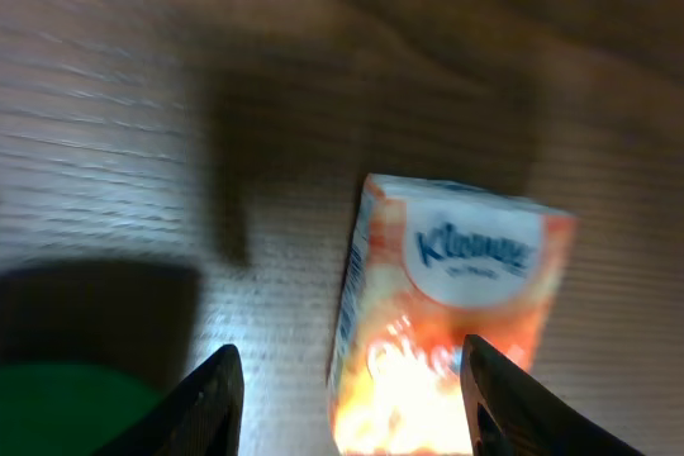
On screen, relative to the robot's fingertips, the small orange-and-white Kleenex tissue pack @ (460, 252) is higher.
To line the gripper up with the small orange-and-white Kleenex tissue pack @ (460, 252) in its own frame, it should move 2.8 centimeters right and 2.5 centimeters up.
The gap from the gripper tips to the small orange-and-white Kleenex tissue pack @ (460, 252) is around 4.0 centimeters.
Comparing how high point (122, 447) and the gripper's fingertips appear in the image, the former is lower.
